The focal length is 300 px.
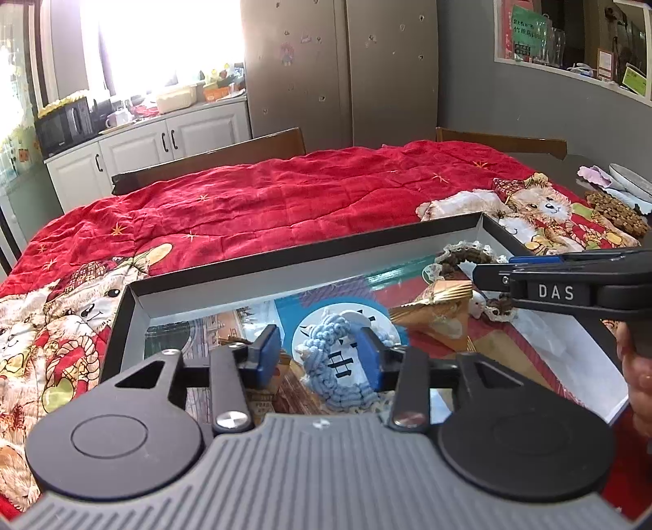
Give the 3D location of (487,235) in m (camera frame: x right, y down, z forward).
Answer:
(0.156, -0.023, 0.256)

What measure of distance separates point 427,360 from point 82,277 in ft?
1.225

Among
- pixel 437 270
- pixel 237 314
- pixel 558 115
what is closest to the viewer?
pixel 237 314

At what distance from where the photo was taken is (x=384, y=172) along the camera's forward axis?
0.443m

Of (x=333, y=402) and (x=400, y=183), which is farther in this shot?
(x=400, y=183)

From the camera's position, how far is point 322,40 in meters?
1.042

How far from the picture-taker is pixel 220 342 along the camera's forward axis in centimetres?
19.3

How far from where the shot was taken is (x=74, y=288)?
0.860 ft

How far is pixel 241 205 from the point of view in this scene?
0.374 metres

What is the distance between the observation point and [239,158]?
0.643 m

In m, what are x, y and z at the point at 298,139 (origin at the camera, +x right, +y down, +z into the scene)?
(-0.053, -0.272, 0.652)

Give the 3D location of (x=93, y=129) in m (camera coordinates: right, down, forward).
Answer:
(-1.327, -0.754, 1.270)

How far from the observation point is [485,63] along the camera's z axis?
3.184 feet

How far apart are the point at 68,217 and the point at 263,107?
0.980m

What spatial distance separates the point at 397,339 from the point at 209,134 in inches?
63.94

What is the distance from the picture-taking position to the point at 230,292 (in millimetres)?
226

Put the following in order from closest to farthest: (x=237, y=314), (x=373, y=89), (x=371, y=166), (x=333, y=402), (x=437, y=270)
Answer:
(x=333, y=402), (x=237, y=314), (x=437, y=270), (x=371, y=166), (x=373, y=89)

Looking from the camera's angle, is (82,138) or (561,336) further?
(82,138)

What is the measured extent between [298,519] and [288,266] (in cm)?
20.3

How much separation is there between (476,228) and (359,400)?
201mm

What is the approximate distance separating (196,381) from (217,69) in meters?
1.895

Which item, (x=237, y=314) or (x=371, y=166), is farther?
(x=371, y=166)

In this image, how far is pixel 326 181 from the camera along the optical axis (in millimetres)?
424
